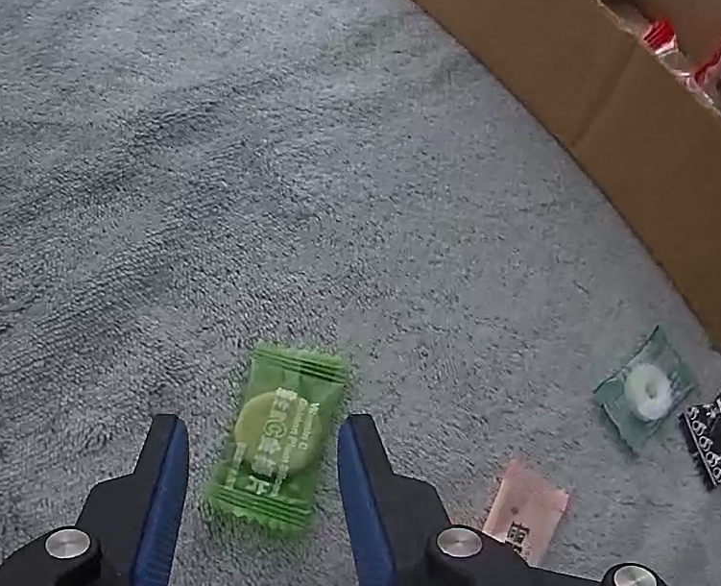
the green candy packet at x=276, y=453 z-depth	137 mm
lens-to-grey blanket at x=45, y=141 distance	164 mm
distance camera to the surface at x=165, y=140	175 mm
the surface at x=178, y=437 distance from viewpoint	107 mm
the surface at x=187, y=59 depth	194 mm
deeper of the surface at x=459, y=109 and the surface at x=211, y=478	the surface at x=459, y=109
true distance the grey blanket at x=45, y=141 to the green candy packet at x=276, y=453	120 mm
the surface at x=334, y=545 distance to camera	134 mm
